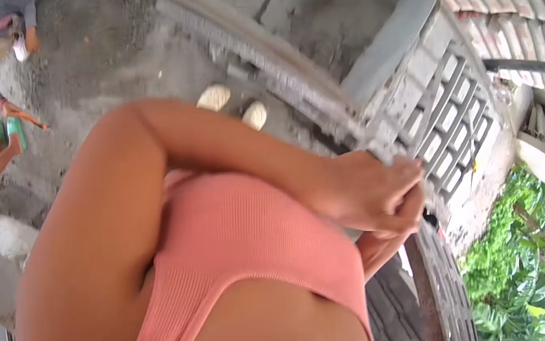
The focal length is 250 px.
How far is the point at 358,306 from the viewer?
0.773 ft

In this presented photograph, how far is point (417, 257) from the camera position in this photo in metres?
0.40

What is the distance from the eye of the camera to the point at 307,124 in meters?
1.38

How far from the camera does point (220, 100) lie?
1.18 metres

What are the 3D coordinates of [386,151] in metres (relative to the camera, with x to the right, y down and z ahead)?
(0.289, -0.050, 0.588)

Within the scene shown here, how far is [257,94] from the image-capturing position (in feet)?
4.14

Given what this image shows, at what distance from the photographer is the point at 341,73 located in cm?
48.4

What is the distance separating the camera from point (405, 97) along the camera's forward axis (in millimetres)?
552

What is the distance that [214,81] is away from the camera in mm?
1162

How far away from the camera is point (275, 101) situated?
1.31 metres

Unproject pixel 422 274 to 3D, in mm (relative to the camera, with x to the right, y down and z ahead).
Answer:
(283, 184, 375)

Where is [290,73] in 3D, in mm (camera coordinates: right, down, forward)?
(37, -186, 459)
